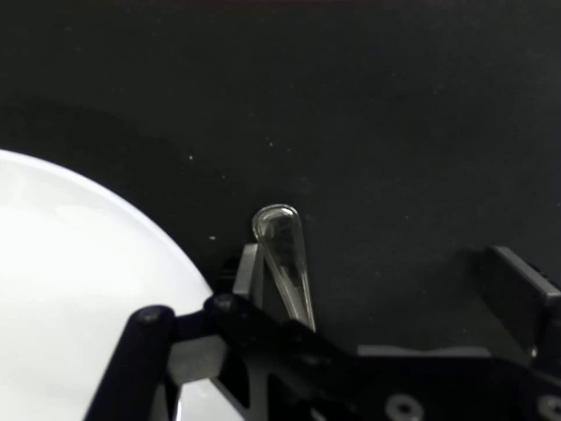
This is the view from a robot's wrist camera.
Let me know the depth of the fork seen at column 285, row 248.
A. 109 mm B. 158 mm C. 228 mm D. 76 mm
B

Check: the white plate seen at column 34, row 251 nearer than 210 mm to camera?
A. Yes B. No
A

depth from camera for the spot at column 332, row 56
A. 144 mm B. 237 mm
A

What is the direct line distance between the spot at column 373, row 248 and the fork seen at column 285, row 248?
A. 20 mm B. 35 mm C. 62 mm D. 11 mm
B

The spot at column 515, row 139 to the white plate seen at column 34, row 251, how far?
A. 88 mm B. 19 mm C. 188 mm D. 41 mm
C

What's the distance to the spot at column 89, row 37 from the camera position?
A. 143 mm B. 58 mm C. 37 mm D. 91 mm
A

